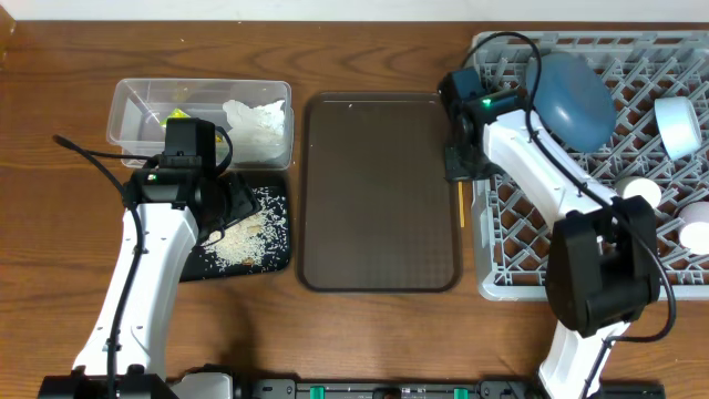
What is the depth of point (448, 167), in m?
0.809
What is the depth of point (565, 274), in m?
0.487
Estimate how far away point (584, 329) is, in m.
0.498
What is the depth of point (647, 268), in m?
0.485
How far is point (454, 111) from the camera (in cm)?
72.0
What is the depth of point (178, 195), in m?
0.524
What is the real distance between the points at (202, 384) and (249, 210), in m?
0.234
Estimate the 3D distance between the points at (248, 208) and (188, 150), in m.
0.143
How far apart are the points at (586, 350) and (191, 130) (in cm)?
51.5
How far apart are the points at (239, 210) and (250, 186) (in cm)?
4.2
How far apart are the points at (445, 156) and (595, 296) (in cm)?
37.3
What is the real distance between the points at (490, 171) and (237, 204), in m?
0.391
